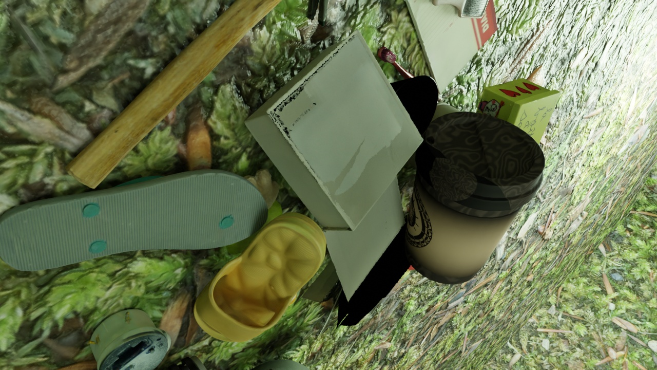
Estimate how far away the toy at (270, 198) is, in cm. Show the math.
Edges: (264, 169), (241, 253)
Actual span across the line of sight ≈ 11.2 cm
Span in pixels = √((264 - 241)² + (253 - 169)²) = 87 px
Focal length ≈ 470 px
Depth = focal length · actual span / span in pixels = 470 · 11.2 / 87 = 60.5 cm
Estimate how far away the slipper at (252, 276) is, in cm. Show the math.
Edges: (313, 220), (213, 337)
Actual span across the line of sight ≈ 19.1 cm
Span in pixels = √((313 - 213)² + (337 - 220)²) = 154 px
Depth = focal length · actual span / span in pixels = 470 · 19.1 / 154 = 58.3 cm
